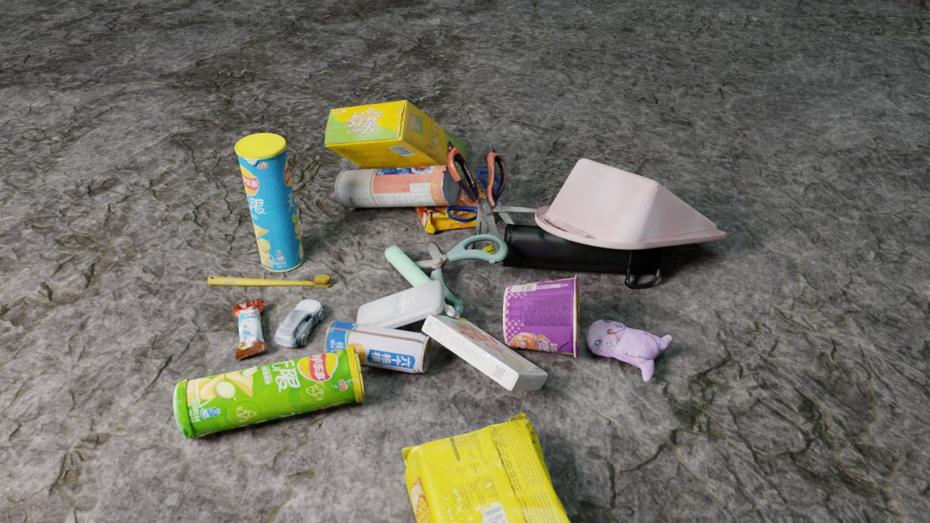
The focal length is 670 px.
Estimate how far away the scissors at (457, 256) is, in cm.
100.2
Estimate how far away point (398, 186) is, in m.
1.100
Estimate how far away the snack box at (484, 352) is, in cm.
87.1
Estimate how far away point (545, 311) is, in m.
0.857
